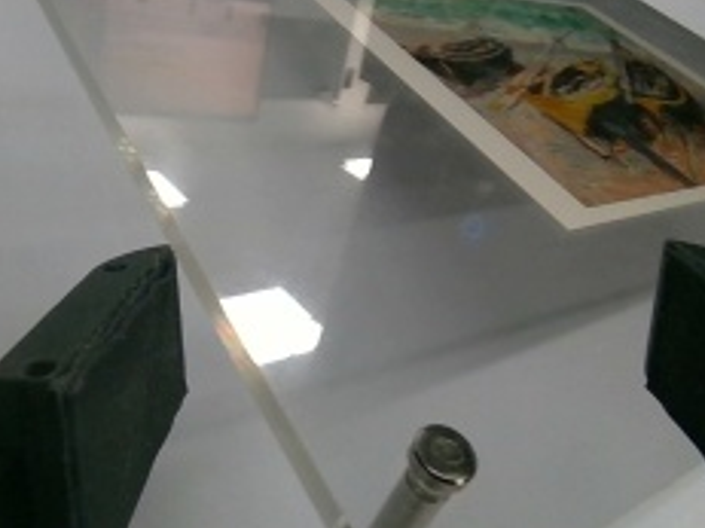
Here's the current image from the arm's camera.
How much greater is the camera distance to the spot at [10, 157] than to the pin seen at [416, 489]?
Answer: 8.4cm.
How much greater is the camera distance to the spot at [22, 196] than to the spot at [7, 422]?
Answer: 8.6cm.
How much greater is the camera distance to the spot at [221, 428] than to the spot at [59, 511]?
Answer: 7.6cm.
Find the depth of the spot at [32, 71].
Answer: 16.9cm.
